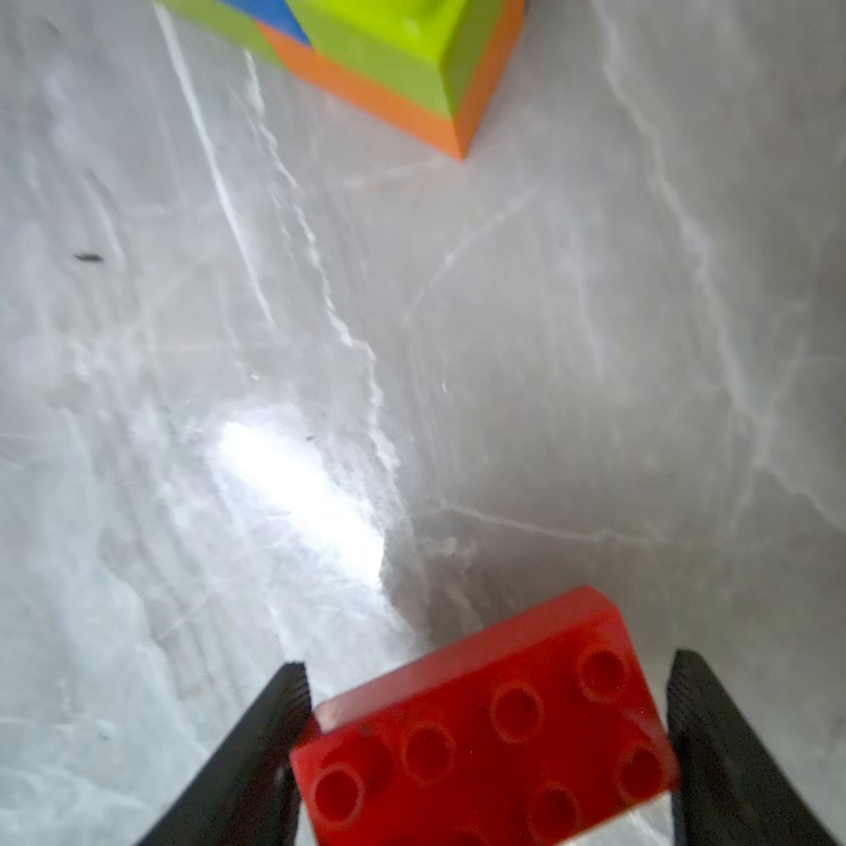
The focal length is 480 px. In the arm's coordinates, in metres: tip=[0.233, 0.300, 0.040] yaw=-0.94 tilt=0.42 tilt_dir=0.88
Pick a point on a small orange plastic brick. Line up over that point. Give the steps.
Small orange plastic brick: at (450, 133)
Going straight down, the gripper lands at: (469, 618)
Offset right in the image ≈ -0.005 m
Offset up in the image ≈ 0.107 m
Image right, in the arm's axes = (cos(yaw), sin(yaw)) = (cos(-0.94), sin(-0.94)) = (0.590, -0.808)
Image up, in the arm's axes = (-sin(yaw), cos(yaw)) = (0.808, 0.590)
Move = offset right × image right + offset up × image up = -0.005 × (0.590, -0.808) + 0.107 × (0.808, 0.590) = (0.084, 0.067) m
Target = tip + move = (0.233, 0.300) + (0.084, 0.067) = (0.317, 0.367) m
Length of the move = √(0.084² + 0.067²) = 0.107 m
Already lined up (within 0.02 m)? 0.107 ≥ 0.02, so no
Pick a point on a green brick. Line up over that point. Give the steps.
Green brick: at (412, 45)
Going straight down, the gripper lands at: (469, 618)
Offset right in the image ≈ -0.008 m
Offset up in the image ≈ 0.108 m
Image right, in the arm's axes = (cos(yaw), sin(yaw)) = (cos(-0.94), sin(-0.94)) = (0.590, -0.808)
Image up, in the arm's axes = (-sin(yaw), cos(yaw)) = (0.808, 0.590)
Move = offset right × image right + offset up × image up = -0.008 × (0.590, -0.808) + 0.108 × (0.808, 0.590) = (0.083, 0.070) m
Target = tip + move = (0.233, 0.300) + (0.083, 0.070) = (0.316, 0.370) m
Length of the move = √(0.083² + 0.070²) = 0.109 m
Already lined up (within 0.02 m)? 0.109 ≥ 0.02, so no
